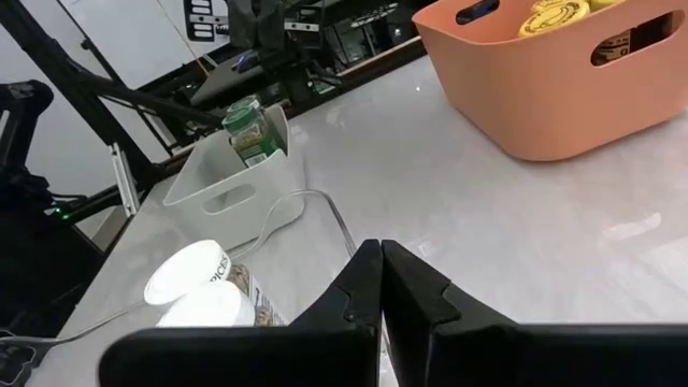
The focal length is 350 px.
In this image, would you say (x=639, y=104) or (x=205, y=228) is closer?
(x=639, y=104)

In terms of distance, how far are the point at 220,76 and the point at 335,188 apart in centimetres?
94.0

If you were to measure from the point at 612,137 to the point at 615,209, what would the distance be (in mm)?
75

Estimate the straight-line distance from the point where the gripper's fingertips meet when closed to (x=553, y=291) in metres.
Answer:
0.171

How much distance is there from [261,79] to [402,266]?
3.459 ft

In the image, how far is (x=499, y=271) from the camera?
24.7 cm

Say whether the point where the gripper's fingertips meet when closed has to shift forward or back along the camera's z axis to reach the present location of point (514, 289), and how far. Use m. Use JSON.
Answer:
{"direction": "forward", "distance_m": 0.124}

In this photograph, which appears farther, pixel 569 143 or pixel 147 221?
pixel 147 221

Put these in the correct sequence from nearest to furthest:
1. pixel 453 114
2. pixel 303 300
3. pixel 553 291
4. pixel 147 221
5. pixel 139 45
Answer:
pixel 553 291 → pixel 303 300 → pixel 453 114 → pixel 147 221 → pixel 139 45

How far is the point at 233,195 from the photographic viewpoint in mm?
371

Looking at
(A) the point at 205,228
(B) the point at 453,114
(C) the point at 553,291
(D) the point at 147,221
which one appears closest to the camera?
(C) the point at 553,291

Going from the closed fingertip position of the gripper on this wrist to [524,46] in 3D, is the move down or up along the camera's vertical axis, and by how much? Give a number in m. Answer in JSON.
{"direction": "up", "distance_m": 0.120}

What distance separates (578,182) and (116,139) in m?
0.760

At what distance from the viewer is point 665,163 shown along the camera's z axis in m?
0.261

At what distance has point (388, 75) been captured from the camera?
0.709 metres

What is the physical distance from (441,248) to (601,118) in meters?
0.164

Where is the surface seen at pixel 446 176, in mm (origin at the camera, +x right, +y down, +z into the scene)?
(101, -18, 356)

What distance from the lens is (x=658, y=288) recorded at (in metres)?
0.199

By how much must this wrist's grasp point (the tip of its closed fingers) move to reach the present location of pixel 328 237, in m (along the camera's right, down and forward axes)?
(-0.031, 0.024, 0.244)

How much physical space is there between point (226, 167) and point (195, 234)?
14.9 cm

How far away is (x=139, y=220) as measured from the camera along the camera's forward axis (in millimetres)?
604

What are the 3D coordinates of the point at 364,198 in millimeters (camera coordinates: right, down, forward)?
(18, 4, 384)

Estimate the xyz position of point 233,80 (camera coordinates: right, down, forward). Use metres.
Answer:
(-0.344, -0.344, 1.041)

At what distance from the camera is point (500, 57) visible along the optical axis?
0.255m

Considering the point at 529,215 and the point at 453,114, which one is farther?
the point at 453,114

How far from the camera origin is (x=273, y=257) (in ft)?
1.192

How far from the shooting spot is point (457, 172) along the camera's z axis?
35.4 centimetres
